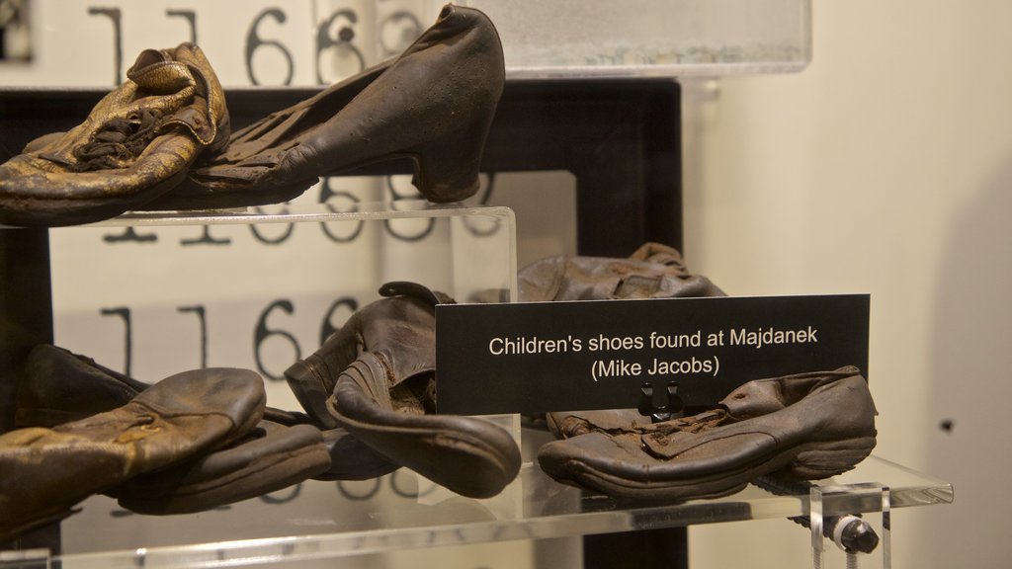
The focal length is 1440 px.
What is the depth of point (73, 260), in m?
0.964
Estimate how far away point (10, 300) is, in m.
0.849
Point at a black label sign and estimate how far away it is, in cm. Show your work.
Location: (636, 350)
Edges: (436, 365), (868, 331)
Size in pixels = sqrt((868 - 436)**2 + (365 - 331)**2) = 433 px
Real size ~ 22.3 cm
Depth = focal length * real size / size in pixels = 1440 * 22.3 / 433 = 74.2 cm
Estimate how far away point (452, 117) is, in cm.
78.4
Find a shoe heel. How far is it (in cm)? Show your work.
Location: (828, 458)
Edges: (777, 475), (875, 444)
Size in pixels = sqrt((875 - 777)**2 + (475 - 444)**2) = 103 px
Real size ~ 5.1 cm
Depth = focal length * real size / size in pixels = 1440 * 5.1 / 103 = 71.3 cm
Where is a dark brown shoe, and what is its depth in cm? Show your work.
Location: (722, 441)
Edges: (544, 468), (875, 413)
Size in pixels = sqrt((875 - 544)**2 + (468 - 413)**2) = 336 px
Real size ~ 16.7 cm
Depth = focal length * real size / size in pixels = 1440 * 16.7 / 336 = 71.6 cm
